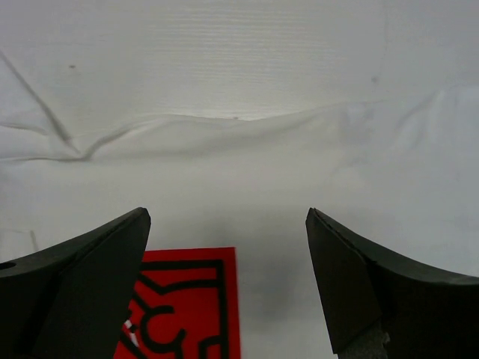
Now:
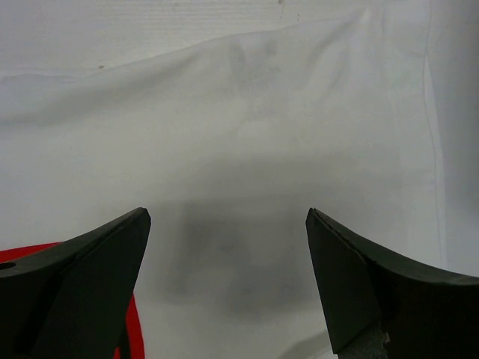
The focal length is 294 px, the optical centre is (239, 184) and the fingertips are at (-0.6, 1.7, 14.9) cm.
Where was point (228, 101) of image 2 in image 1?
[332, 150]
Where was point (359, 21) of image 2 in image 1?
[436, 98]
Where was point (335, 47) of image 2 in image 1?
[417, 116]
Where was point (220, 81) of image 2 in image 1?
[329, 135]
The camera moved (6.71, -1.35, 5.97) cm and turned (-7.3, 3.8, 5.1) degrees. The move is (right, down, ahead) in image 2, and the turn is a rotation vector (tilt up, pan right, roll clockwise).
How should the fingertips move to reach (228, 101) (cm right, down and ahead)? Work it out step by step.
Match in image 1: (332, 150)
Lens distortion: small
Corrected for the turn = (332, 150) rotated by (7.3, -3.8, -5.1) degrees = (308, 105)
Disparity in x = 308 - 228 = 80 px
Pixels from centre = 308 - 239 = 69 px
Depth = (focal length · move right - pixels from centre · move ahead) / disparity = (294 · 6.71 - 69 · 5.97) / 80 = (1972.74 - 411.93) / 80 = 1560.81 / 80 = 19.5 cm
Right of the camera = (x - centre x) · depth / focal length = (228 - 239) · 19.5 / 294 = -0.7 cm
Down from the camera = (y - centre y) · depth / focal length = (101 - 184) · 19.5 / 294 = -5.5 cm
Offset = (right, down, depth) - fingertips = (-0.7, -5.5, 19.5) - (-0.6, 1.7, 14.9) = (-0.1, -7.2, 4.6) cm
Between the fingers? no
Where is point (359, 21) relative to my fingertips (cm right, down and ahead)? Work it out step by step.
Match in image 1: (436, 98)
Lens distortion: small
Corrected for the turn = (436, 98) rotated by (7.3, -3.8, -5.1) degrees = (408, 43)
Disparity in x = 408 - 359 = 49 px
Pixels from centre = 408 - 239 = 169 px
Depth = (focal length · move right - pixels from centre · move ahead) / disparity = (294 · 6.71 - 169 · 5.97) / 49 = (1972.74 - 1008.93) / 49 = 963.81 / 49 = 19.7 cm
Right of the camera ≈ 8.1 cm
Down from the camera ≈ -11.1 cm
Offset = (right, down, depth) - fingertips = (8.1, -11.1, 19.7) - (-0.6, 1.7, 14.9) = (8.7, -12.8, 4.8) cm
Between the fingers? no
